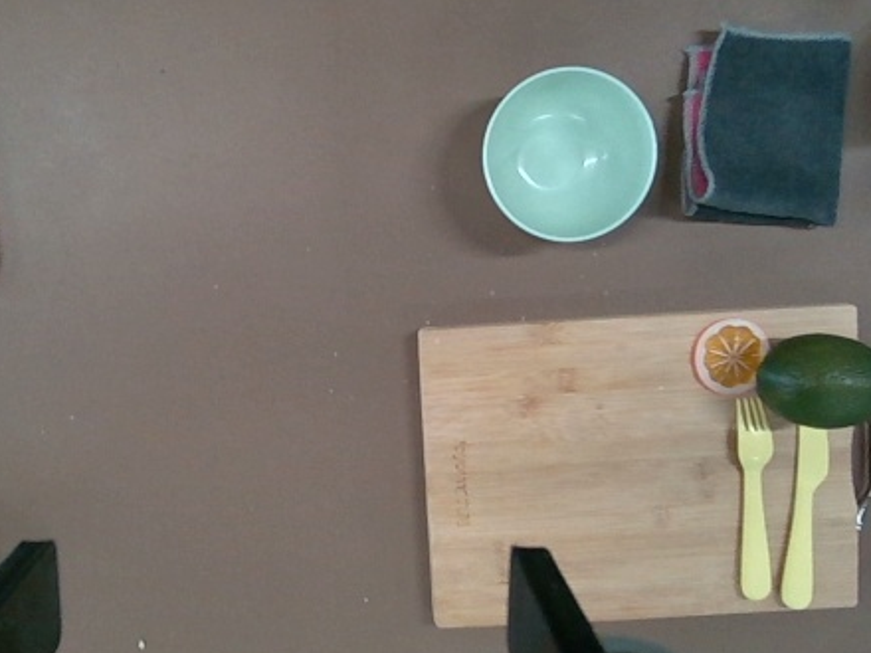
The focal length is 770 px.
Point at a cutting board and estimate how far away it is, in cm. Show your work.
Pixel: (577, 440)
Endpoints: (636, 317), (653, 616)
Size in pixels = sqrt((653 - 636)**2 + (616 - 317)**2) = 299 px
Actual size ~ 23.6 cm
Depth = focal length * actual size / size in pixels = 770 * 23.6 / 299 = 60.8 cm
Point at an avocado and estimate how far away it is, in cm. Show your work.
Pixel: (822, 380)
Endpoints: (818, 425), (831, 335)
Size in pixels = sqrt((831 - 818)**2 + (425 - 335)**2) = 91 px
Actual size ~ 6.3 cm
Depth = focal length * actual size / size in pixels = 770 * 6.3 / 91 = 53.3 cm
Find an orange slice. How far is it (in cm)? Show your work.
Pixel: (729, 351)
Endpoints: (713, 391), (742, 319)
Size in pixels = sqrt((742 - 713)**2 + (391 - 319)**2) = 78 px
Actual size ~ 5.8 cm
Depth = focal length * actual size / size in pixels = 770 * 5.8 / 78 = 57.3 cm
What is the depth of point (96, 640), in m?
0.627
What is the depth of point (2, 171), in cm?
59.4
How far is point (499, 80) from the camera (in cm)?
57.5
